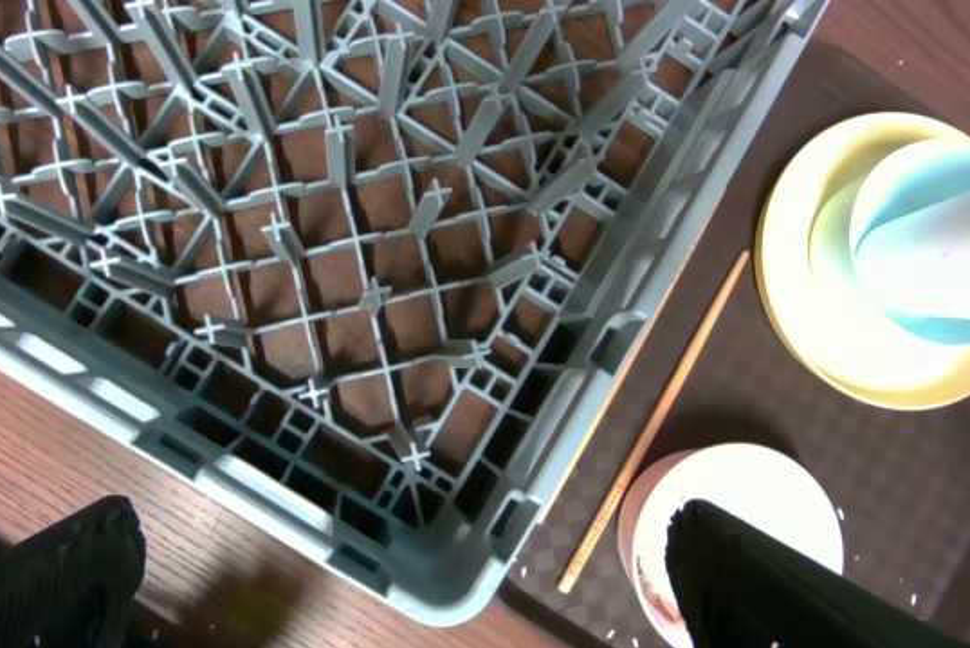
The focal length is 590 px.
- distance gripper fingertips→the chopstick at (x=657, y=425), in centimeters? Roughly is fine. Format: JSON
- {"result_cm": 30}
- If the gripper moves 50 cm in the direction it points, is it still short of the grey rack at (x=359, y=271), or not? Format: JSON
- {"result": false}
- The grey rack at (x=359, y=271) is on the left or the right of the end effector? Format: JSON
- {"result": "left"}
